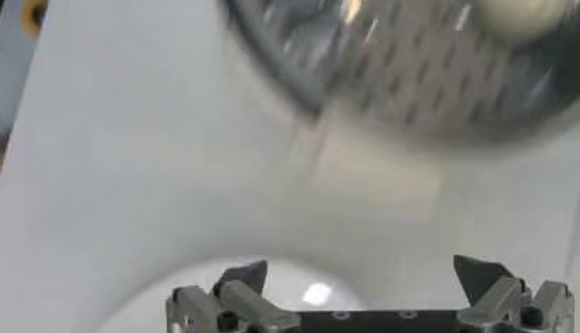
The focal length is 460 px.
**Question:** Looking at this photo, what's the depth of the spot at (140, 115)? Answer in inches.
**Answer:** 17.0 in

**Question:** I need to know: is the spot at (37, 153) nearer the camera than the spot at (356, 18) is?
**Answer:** nope

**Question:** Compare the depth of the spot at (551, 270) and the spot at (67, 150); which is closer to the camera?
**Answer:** the spot at (67, 150)

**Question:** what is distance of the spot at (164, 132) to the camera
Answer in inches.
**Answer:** 17.1 in

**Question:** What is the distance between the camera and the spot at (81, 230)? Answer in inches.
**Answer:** 16.7 in

